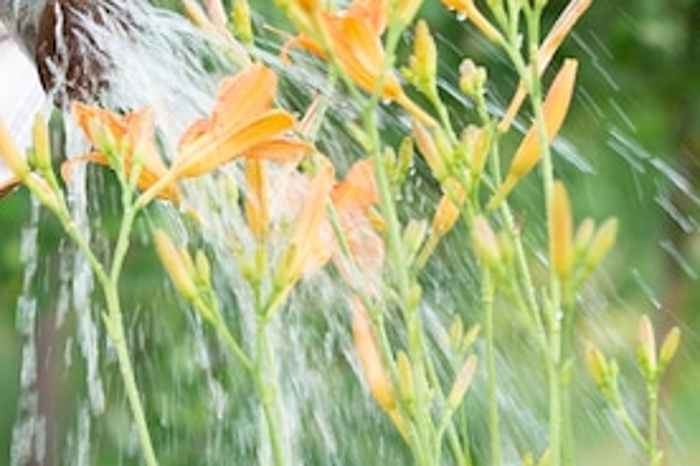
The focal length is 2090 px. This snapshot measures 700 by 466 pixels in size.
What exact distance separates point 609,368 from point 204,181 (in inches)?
11.0

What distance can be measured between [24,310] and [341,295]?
0.40m

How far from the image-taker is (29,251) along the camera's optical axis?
7.49 ft

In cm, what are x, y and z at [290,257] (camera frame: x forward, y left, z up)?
(104, 3, -1)

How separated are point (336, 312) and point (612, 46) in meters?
1.67

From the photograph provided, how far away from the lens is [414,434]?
105cm

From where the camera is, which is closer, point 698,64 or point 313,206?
point 313,206

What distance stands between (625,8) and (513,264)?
2.21 meters

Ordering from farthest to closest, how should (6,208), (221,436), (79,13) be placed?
(6,208) → (221,436) → (79,13)

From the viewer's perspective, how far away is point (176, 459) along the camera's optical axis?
8.49ft

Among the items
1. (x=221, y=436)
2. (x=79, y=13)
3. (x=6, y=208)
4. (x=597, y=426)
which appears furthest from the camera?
(x=6, y=208)

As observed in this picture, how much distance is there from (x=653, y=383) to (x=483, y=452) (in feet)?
4.33

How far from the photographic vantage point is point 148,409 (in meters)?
2.89

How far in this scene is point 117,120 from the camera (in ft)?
3.59

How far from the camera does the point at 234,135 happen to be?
1064mm

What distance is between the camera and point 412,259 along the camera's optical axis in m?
1.11

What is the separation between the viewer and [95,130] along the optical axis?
108 cm

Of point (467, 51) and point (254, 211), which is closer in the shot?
point (254, 211)

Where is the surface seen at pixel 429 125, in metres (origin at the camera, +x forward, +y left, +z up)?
(1.09, -0.04, 0.06)

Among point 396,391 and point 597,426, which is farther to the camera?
point 597,426

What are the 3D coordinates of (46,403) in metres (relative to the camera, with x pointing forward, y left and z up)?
(5.03, 0.73, -0.41)

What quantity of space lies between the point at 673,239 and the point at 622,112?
2.77 feet

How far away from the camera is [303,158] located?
113 centimetres
